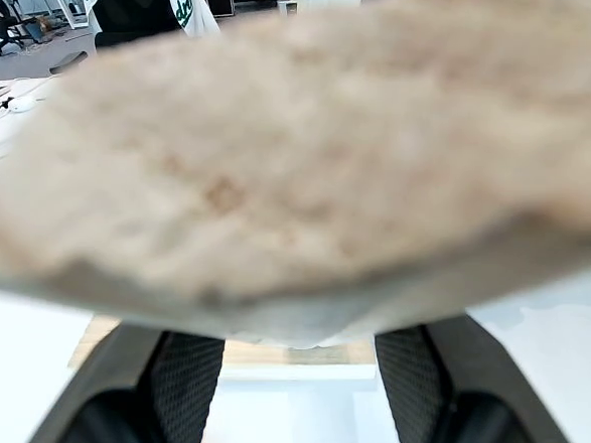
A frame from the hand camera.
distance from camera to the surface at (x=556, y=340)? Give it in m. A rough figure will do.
Looks like 0.22 metres.
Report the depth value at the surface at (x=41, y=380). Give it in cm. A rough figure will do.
Roughly 25 centimetres.
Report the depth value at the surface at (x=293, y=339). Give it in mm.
67 millimetres, roughly.
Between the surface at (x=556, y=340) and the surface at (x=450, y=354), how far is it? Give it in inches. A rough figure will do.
Around 10 inches.
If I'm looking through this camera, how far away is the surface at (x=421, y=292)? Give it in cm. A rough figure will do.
It's 5 centimetres away.
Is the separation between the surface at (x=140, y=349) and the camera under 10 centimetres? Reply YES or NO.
YES.
